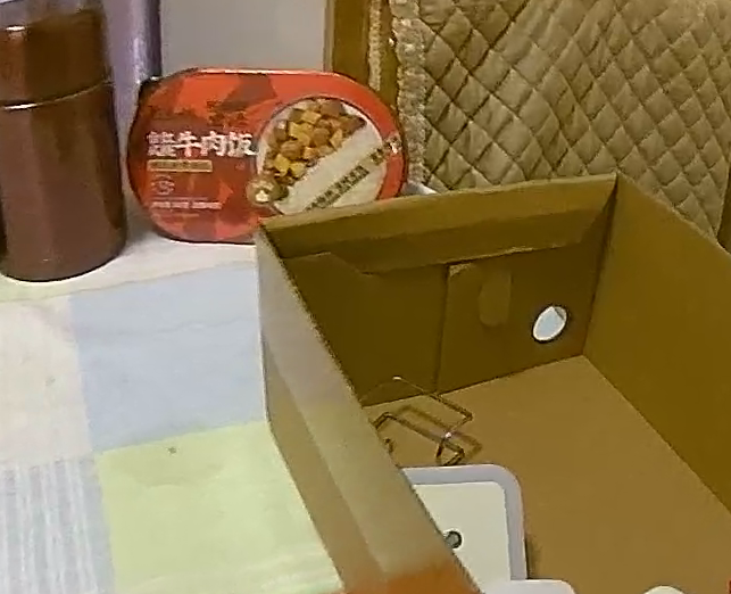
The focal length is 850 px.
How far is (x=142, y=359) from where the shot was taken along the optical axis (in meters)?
0.520

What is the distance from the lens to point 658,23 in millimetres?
763

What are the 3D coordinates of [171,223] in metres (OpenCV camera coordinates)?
(-0.148, -0.058, 0.638)

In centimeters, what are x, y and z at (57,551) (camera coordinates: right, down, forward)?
(-15.4, 12.0, 38.6)

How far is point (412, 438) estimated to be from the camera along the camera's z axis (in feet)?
1.509

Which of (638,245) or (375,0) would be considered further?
(375,0)

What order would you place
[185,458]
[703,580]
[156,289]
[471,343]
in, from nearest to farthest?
1. [703,580]
2. [185,458]
3. [471,343]
4. [156,289]

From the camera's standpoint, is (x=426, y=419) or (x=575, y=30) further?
(x=575, y=30)

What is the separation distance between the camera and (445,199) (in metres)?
0.430

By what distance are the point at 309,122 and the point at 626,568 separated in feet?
1.251

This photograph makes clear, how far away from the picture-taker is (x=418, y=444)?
45.6cm

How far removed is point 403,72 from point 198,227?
0.684ft

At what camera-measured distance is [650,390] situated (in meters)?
0.472

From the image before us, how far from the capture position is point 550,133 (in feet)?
2.517

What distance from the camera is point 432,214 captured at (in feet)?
1.409

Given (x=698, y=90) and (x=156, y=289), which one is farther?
(x=698, y=90)

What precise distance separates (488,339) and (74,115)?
0.319 meters

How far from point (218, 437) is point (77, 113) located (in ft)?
0.843

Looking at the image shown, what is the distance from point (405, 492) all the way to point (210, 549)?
0.176 metres

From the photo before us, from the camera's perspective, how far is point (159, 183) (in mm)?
629

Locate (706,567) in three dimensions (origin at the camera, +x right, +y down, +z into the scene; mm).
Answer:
(172, 132, 387)

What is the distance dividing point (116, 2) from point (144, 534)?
48.02 inches

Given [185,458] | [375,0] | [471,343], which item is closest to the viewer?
[185,458]
